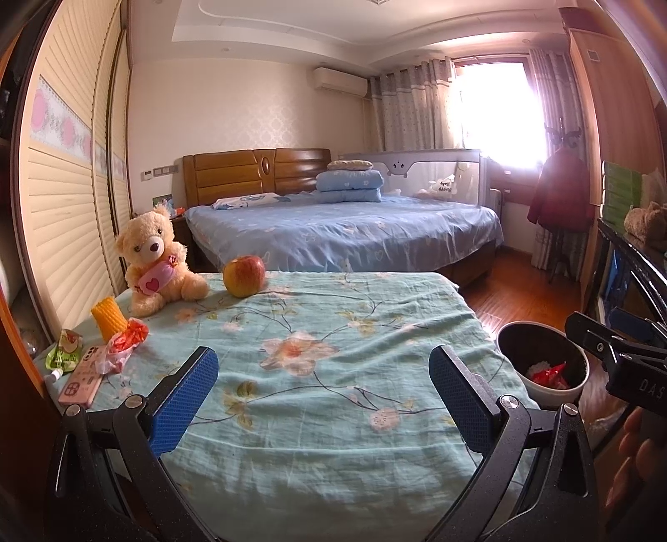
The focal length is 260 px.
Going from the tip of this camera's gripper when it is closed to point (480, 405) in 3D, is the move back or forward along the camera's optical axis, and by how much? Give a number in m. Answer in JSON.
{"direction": "back", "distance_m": 0.067}

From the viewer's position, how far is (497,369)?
0.840ft

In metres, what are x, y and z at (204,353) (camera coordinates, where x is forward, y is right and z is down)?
(0.099, -0.050, 0.034)

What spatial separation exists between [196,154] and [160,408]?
2653 mm

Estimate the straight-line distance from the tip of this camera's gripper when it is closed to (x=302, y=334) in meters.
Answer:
0.264

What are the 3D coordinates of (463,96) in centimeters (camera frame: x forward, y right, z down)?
(210.2, 164.9, -205.8)

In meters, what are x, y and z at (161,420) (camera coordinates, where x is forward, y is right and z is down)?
(0.061, -0.052, 0.047)

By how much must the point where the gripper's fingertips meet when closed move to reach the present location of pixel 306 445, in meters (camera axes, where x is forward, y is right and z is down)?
(0.073, -0.013, 0.126)

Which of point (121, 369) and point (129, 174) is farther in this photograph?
point (129, 174)

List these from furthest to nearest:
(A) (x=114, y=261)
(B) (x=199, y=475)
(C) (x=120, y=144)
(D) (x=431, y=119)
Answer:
(D) (x=431, y=119), (C) (x=120, y=144), (A) (x=114, y=261), (B) (x=199, y=475)

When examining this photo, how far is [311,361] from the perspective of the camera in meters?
0.324

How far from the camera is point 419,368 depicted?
11.59 inches

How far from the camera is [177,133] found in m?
1.979

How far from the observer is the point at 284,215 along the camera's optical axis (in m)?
1.345

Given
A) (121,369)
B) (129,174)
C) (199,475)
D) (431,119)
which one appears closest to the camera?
(199,475)

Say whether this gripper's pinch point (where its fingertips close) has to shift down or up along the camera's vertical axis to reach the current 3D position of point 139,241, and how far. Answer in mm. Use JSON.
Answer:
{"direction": "up", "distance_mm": 98}

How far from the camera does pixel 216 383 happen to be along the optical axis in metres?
0.280

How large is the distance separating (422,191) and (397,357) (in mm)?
2170

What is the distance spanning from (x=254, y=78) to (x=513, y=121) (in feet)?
9.376

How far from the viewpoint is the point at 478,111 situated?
80.17 inches

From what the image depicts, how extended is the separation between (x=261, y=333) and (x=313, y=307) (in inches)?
4.51

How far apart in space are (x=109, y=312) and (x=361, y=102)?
385.4 centimetres

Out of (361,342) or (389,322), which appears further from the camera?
(389,322)

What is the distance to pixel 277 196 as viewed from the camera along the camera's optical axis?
2306 mm

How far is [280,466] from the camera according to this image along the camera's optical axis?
180mm

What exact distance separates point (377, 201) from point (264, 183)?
129.0cm

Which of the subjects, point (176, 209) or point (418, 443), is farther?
point (176, 209)
